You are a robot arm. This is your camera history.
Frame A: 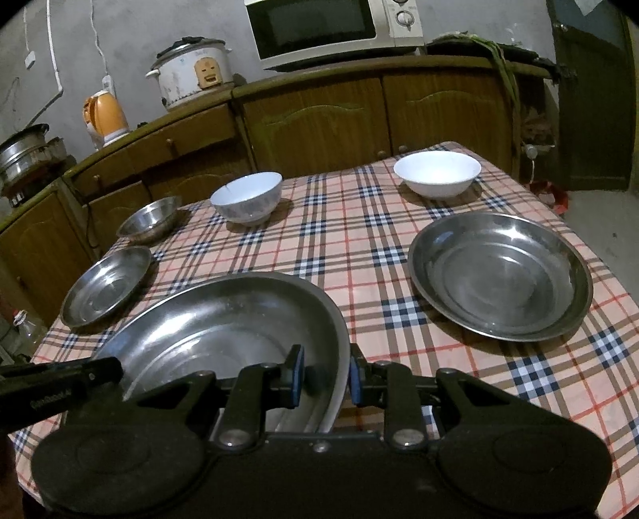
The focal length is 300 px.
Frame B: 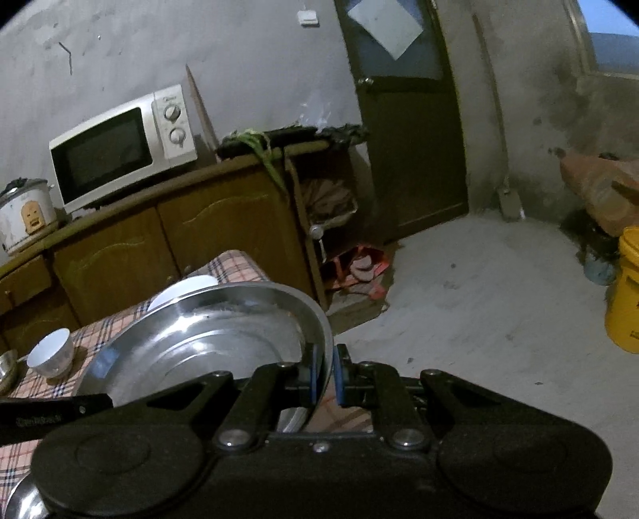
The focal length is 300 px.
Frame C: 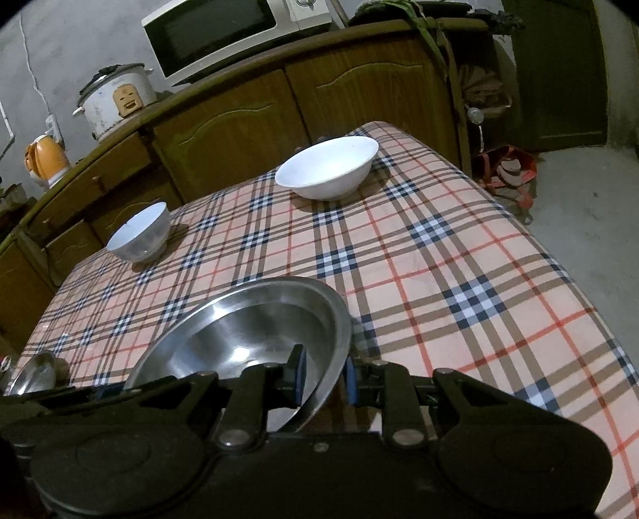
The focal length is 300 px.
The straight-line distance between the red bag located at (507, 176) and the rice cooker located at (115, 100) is 135.5 cm.
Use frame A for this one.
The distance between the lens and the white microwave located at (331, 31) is 59.2 cm.
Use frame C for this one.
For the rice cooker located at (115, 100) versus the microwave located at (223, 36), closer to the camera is the microwave.
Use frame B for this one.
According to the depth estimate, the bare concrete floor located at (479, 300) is 109.9 cm from the camera.
